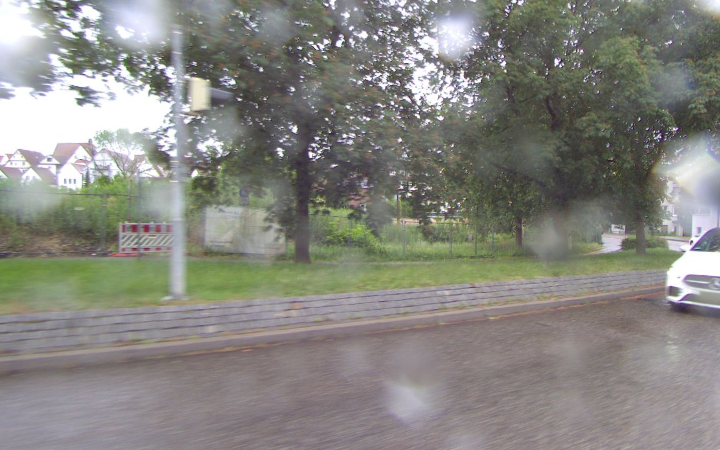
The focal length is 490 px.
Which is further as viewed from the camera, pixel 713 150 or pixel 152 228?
pixel 713 150

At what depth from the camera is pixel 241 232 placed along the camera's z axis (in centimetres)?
1962

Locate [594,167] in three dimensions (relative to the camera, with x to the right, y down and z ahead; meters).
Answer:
(6.79, -1.61, 14.27)

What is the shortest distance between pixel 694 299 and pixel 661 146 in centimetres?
1585

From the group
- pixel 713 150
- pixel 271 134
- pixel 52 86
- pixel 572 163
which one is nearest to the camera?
pixel 52 86

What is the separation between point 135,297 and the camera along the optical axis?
6.09 meters

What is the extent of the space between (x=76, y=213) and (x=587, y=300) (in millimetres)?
16204

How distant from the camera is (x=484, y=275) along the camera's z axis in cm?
906

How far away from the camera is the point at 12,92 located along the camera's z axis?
6865 mm

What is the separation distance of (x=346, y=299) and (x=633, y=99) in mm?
10443

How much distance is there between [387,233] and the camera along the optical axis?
37.9m

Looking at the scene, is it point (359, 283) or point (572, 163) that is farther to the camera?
point (572, 163)

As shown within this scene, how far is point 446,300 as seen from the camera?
767cm

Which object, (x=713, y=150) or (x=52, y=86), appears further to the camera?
(x=713, y=150)

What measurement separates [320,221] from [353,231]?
1786 millimetres

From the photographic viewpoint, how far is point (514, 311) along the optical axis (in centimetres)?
812

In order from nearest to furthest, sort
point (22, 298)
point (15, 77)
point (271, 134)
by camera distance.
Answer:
1. point (22, 298)
2. point (15, 77)
3. point (271, 134)

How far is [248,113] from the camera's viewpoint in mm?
9707

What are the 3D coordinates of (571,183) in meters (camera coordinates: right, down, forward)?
(7.72, -1.46, 17.97)

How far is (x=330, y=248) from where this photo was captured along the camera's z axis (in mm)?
22400

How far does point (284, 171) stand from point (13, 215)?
380 inches

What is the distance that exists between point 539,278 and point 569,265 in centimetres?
246

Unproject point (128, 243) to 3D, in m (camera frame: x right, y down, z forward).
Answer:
(-7.65, 0.60, 16.43)
